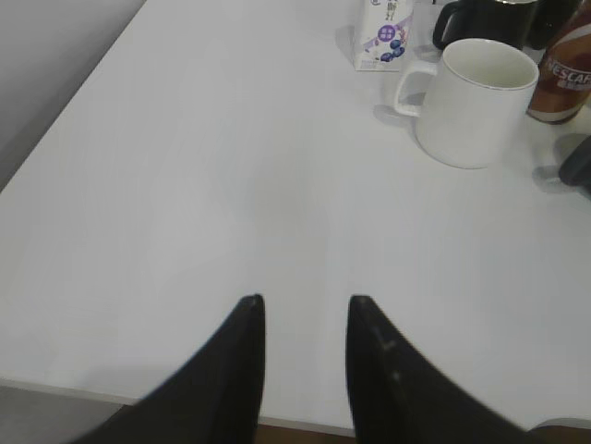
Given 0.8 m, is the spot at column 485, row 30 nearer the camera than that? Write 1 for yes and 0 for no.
1
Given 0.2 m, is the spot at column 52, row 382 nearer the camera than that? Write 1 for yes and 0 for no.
0
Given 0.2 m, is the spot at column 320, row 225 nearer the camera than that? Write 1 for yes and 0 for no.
0
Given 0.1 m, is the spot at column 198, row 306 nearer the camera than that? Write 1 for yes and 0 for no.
0
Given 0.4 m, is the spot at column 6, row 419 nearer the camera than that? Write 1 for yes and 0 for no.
1
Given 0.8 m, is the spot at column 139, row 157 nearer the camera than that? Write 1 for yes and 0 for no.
1
